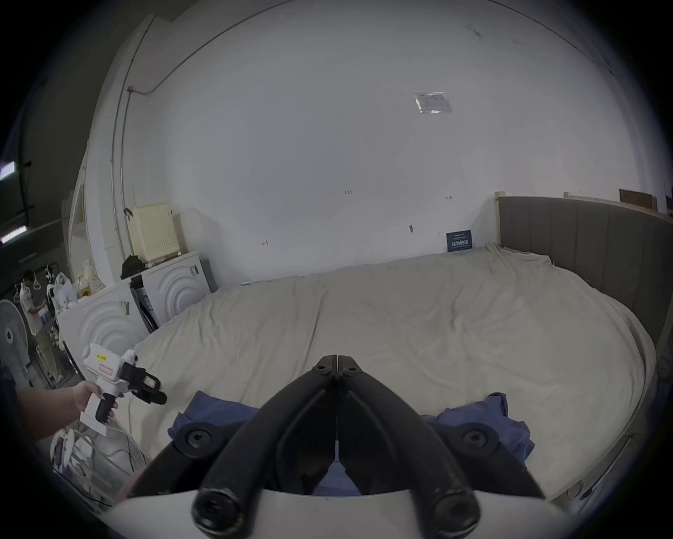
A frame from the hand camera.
| camera-nearest of the surface at (413, 358) and the surface at (352, 283) | the surface at (413, 358) |
| distance from the surface at (283, 165) to the surface at (415, 226) | 93.1 centimetres |
| distance from the surface at (352, 283) to the surface at (463, 176) | 94.9 centimetres |
| the surface at (381, 245) distance to camera | 120.7 centimetres |
| the surface at (415, 226) camera depth | 113.4 centimetres |
| the surface at (483, 220) distance from lens | 102.6 centimetres |
